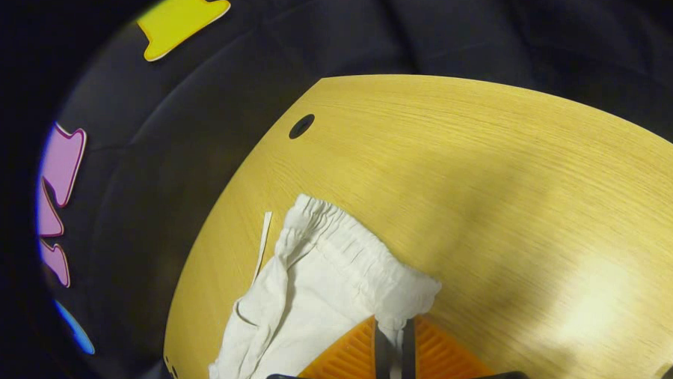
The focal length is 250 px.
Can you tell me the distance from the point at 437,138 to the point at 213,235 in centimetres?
44.2

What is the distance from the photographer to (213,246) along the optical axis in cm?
41.3

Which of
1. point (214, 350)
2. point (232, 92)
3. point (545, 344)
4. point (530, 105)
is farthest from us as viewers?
point (232, 92)

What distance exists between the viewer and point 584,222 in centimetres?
9.1

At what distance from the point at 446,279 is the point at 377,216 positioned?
0.294 ft

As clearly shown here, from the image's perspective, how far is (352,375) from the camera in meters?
0.07

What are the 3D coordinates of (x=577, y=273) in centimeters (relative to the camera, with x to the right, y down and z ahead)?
(14.2, 5.4, 7.9)

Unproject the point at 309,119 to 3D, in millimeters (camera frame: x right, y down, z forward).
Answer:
(-56, -151, 441)

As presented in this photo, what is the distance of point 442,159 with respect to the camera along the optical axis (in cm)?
19.9

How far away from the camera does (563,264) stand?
0.09m

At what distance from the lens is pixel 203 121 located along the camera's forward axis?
15.48 inches

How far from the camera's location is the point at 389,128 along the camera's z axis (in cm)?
27.5

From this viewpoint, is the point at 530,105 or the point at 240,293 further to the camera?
the point at 240,293

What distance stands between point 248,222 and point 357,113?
249mm

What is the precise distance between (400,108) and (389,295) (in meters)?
0.25

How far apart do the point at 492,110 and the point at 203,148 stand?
47.9cm

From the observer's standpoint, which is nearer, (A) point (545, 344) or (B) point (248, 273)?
(A) point (545, 344)

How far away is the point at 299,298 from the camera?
19.4cm

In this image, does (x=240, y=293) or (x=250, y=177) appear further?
(x=250, y=177)

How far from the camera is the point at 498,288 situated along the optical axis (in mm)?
111

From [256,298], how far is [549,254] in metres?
0.26

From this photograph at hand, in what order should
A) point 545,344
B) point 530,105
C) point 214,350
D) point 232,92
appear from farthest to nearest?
1. point 232,92
2. point 214,350
3. point 530,105
4. point 545,344

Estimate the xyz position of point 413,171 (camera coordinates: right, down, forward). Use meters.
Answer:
(0.070, -0.019, 0.212)
